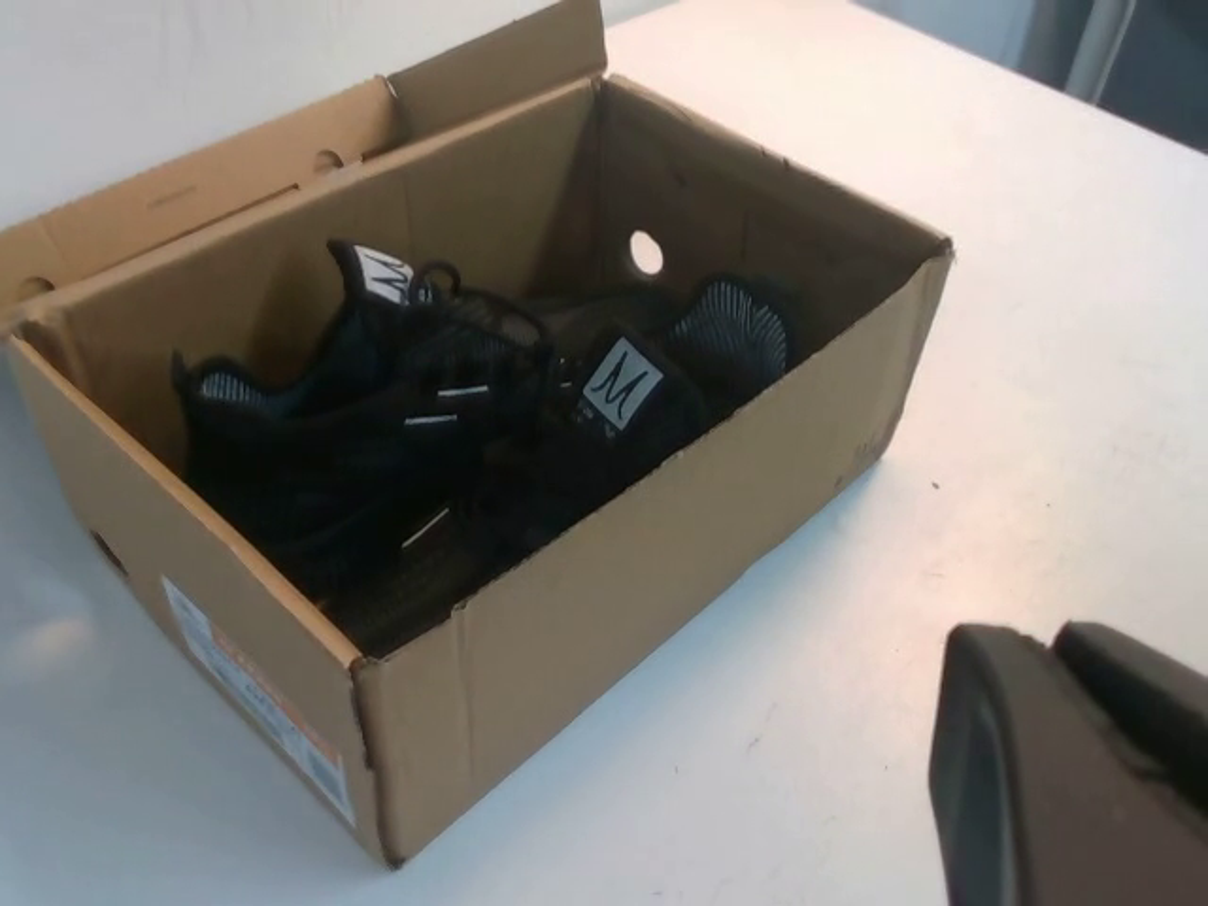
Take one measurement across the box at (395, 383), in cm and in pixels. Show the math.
True size: about 33.1 cm
Edges: (140, 602), (704, 120)
Apparent size = sqrt((704 - 140)^2 + (602 - 120)^2) = 742 px
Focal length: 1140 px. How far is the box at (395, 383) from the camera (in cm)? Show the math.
Distance from the camera = focal length * true size / apparent size = 1140 * 33.1 / 742 = 50.9 cm
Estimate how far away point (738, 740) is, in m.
0.456
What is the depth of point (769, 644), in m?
0.489
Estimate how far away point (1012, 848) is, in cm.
7.0
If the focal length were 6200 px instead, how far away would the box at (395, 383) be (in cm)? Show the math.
Distance from the camera = focal length * true size / apparent size = 6200 * 33.1 / 742 = 276.6 cm
